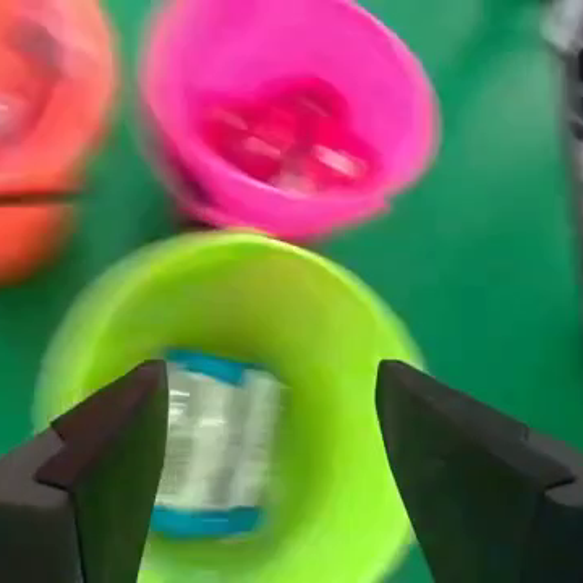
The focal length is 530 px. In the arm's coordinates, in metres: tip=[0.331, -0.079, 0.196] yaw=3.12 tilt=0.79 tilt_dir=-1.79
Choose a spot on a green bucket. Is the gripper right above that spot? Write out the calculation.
Green bucket: pixel (334, 389)
Spot straight below the gripper: (188, 471)
Gap right in the picture ≈ 0.068 m
Gap up in the picture ≈ 0.036 m
Picture right, in the arm's axes = (cos(yaw), sin(yaw)) = (cos(3.12), sin(3.12)) = (-1.000, 0.022)
Picture up, in the arm's axes = (-sin(yaw), cos(yaw)) = (-0.022, -1.000)
Move = gap right × picture right + gap up × picture up = 0.068 × (-1.000, 0.022) + 0.036 × (-0.022, -1.000) = (-0.069, -0.035) m
New position = tip + move = (0.331, -0.079) + (-0.069, -0.035) = (0.262, -0.114) m
Length of the move = √((-0.069)² + (-0.035)²) = 0.077 m
Lined up (within 0.02 m)? 0.077 ≥ 0.02, so no
